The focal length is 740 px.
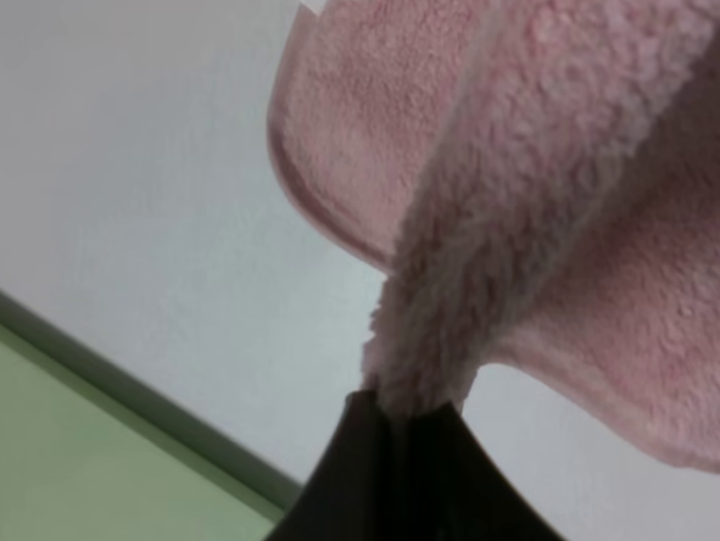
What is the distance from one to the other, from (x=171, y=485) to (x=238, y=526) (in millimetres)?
33

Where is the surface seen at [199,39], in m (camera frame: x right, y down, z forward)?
(-0.051, -0.074, 0.237)

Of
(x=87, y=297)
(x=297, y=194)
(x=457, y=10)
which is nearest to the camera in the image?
(x=457, y=10)

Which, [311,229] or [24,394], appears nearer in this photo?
[311,229]

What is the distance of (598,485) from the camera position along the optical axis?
0.214 metres

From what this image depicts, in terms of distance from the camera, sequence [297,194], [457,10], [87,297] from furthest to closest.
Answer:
[87,297] > [297,194] > [457,10]

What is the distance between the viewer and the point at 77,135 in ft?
0.894

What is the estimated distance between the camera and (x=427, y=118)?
0.639ft

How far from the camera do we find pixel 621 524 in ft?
0.700

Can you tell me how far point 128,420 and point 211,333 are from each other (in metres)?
0.062

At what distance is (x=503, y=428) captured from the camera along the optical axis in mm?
224

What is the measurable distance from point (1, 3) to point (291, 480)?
0.203 meters

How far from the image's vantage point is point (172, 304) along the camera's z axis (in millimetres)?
272

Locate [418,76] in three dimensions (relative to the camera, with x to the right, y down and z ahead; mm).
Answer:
(15, -50, 191)

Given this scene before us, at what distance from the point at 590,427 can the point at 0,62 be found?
24.4 centimetres

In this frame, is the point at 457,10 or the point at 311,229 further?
the point at 311,229

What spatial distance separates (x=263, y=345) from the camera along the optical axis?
0.258 meters

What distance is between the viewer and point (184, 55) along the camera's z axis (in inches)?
9.49

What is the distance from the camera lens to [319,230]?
235 millimetres

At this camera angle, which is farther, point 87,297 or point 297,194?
point 87,297

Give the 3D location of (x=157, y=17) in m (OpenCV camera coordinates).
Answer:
(-0.066, -0.082, 0.241)

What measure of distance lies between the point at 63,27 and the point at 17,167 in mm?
62

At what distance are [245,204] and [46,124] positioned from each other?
3.56 inches
